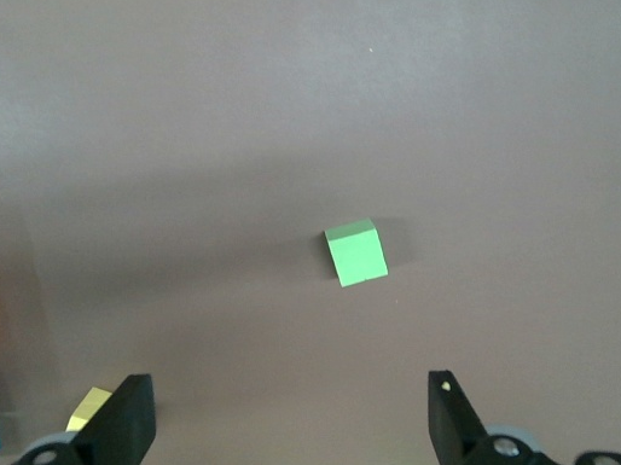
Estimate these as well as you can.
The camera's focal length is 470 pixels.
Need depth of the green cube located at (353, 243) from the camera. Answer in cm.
55.6 cm.
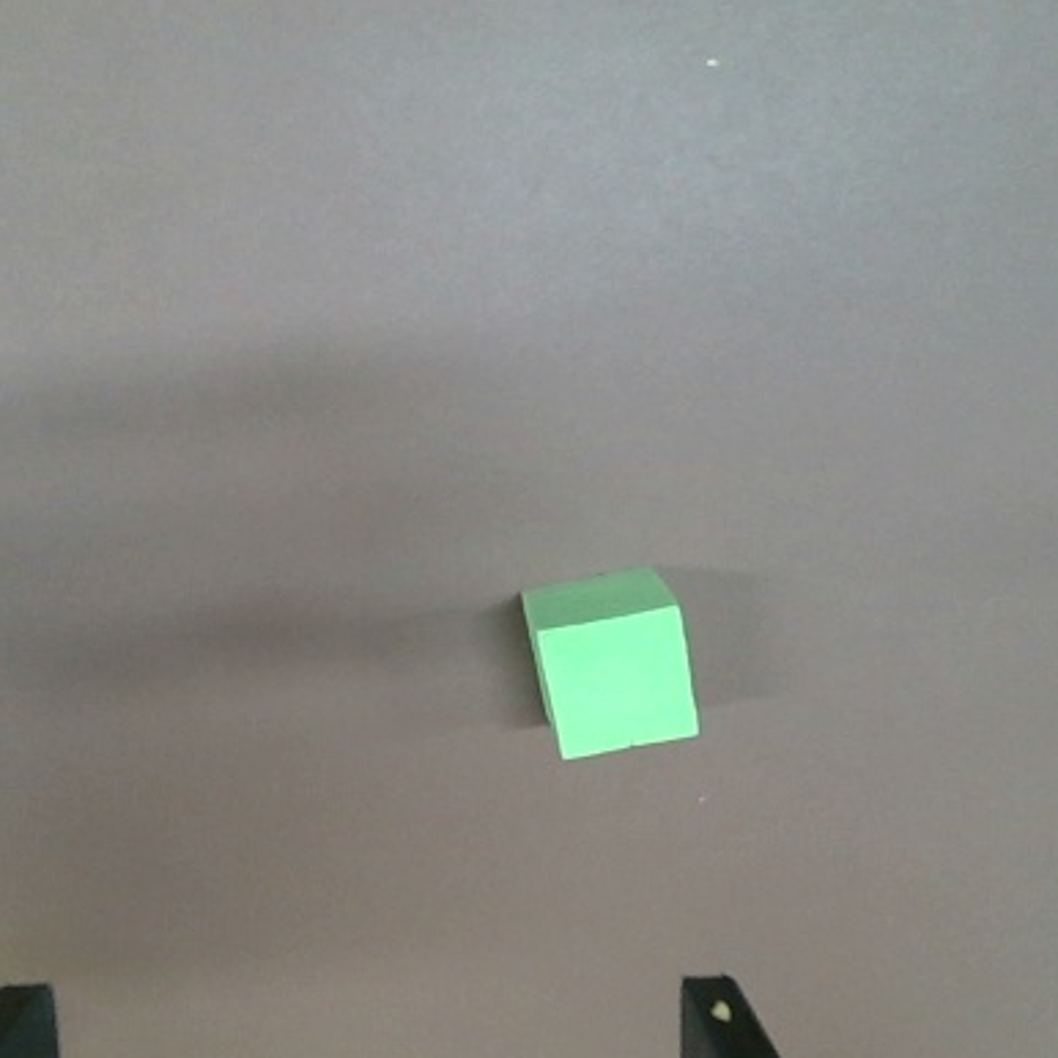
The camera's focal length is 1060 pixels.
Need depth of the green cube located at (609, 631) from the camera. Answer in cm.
43.4 cm.
